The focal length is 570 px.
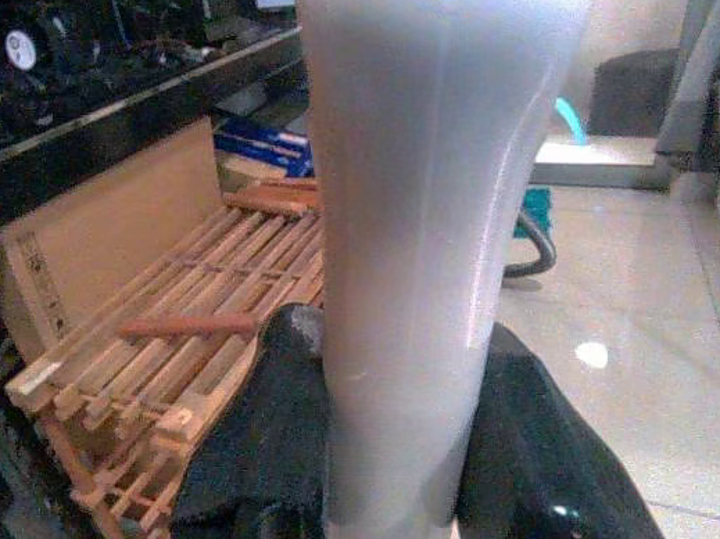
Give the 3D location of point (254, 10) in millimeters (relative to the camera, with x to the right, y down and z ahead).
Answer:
(-192, -469, 1031)

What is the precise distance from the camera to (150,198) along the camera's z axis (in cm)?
81.9

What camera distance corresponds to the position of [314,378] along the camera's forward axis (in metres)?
0.07

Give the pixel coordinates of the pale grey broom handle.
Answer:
(425, 230)

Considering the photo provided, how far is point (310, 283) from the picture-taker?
28.89 inches

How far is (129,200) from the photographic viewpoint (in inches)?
30.71

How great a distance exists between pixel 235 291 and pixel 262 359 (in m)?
0.67

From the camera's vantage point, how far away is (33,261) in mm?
640

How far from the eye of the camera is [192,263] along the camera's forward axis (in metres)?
0.79

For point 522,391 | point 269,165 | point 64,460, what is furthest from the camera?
point 269,165

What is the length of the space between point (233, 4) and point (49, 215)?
0.49 m

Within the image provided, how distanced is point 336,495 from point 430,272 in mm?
36

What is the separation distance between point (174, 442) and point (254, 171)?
0.62 m

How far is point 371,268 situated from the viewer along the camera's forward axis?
2.40 inches

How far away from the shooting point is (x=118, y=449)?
2.285ft

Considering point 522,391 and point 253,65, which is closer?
point 522,391

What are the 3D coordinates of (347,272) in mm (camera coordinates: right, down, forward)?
(-1, 0, 63)

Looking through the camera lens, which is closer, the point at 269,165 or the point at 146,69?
the point at 146,69
